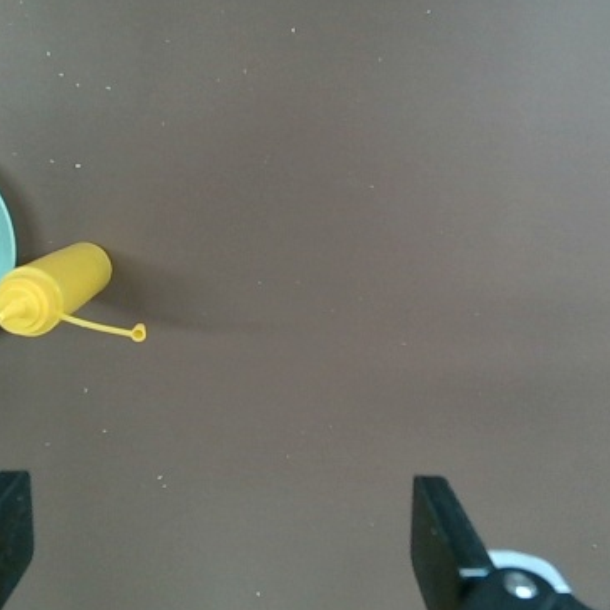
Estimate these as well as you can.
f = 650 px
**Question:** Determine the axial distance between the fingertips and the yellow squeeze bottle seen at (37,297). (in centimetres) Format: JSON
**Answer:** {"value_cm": 26.2}

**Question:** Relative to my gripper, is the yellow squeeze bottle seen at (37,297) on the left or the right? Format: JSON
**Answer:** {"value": "left"}

